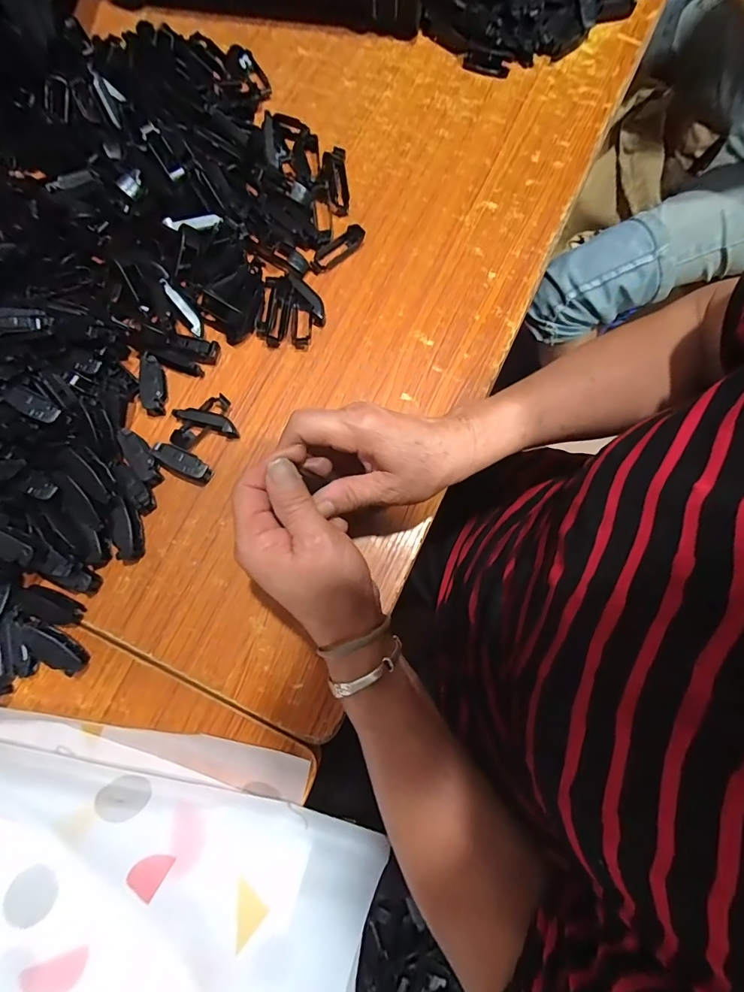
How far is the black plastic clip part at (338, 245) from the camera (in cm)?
40.1
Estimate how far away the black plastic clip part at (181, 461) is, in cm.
35.4
